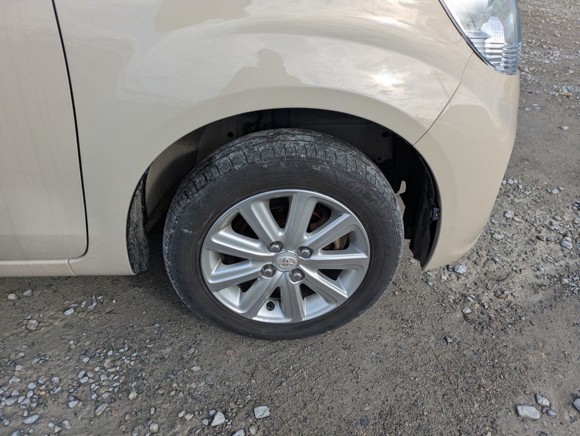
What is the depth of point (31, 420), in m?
0.915
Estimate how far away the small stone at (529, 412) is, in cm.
96.0
